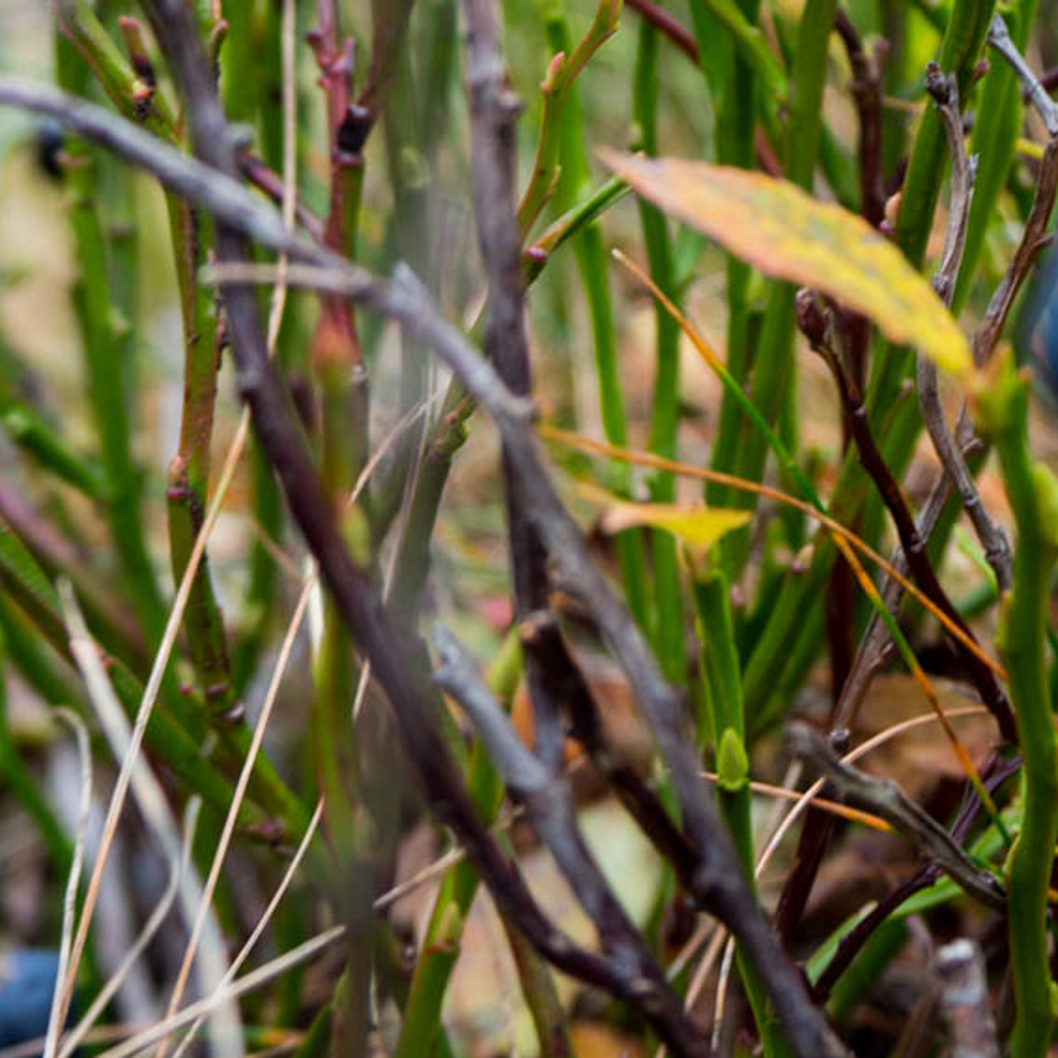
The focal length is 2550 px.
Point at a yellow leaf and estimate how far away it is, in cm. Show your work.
Pixel: (804, 247)
Opposite edges: (602, 154), (974, 363)
Size in the image = sqrt((974 - 602)**2 + (363 - 154)**2) = 427 px
Physical size ~ 1.3 cm
Distance from the camera = focal length * physical size / size in the image = 2550 * 1.3 / 427 = 7.8 cm
